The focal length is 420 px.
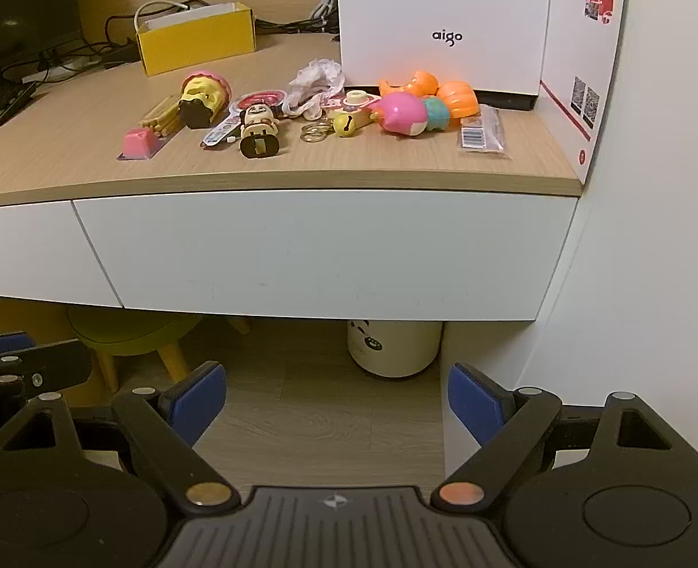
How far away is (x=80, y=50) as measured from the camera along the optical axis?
69.0cm

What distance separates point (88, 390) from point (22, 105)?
25.15 inches

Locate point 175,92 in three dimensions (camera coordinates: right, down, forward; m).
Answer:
(-0.229, -0.252, 0.492)

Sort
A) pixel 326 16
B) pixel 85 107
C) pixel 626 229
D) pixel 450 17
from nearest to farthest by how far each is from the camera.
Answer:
1. pixel 626 229
2. pixel 450 17
3. pixel 85 107
4. pixel 326 16

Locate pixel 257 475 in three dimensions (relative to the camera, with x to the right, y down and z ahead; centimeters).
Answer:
(-23.0, 49.5, 100.8)

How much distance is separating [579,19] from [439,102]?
5.82 inches

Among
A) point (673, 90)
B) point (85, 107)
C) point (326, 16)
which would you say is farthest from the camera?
point (326, 16)

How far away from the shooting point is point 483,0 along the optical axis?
1.062ft

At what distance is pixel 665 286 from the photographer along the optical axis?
19.8 cm

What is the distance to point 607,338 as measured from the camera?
27.0cm

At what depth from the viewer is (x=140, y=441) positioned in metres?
0.064

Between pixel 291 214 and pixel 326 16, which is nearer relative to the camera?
pixel 291 214

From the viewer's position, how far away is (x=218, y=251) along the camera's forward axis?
1.228 ft

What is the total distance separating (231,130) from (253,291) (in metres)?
0.153

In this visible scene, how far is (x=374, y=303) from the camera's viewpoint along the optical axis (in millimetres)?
405

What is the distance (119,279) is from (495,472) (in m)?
0.436

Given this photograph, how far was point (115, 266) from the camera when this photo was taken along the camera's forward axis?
0.394 m

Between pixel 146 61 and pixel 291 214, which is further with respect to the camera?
pixel 146 61

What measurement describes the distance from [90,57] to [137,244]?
64.0 centimetres

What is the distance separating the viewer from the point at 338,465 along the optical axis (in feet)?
3.365

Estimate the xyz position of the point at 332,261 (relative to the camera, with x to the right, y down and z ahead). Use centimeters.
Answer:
(-1.4, -2.0, 37.6)

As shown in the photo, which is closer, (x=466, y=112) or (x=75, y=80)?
(x=466, y=112)
